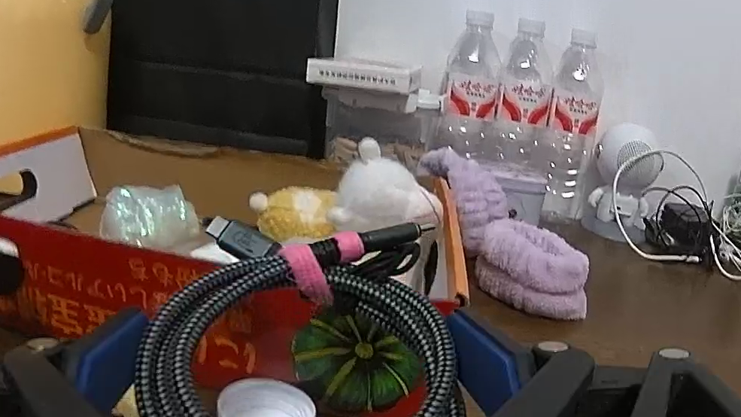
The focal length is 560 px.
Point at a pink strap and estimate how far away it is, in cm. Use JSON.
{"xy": [308, 273], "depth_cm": 15.4}
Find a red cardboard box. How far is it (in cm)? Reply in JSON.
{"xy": [82, 277], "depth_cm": 25.1}
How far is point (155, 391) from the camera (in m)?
0.11
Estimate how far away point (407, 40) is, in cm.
64.7
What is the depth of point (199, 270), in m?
0.24
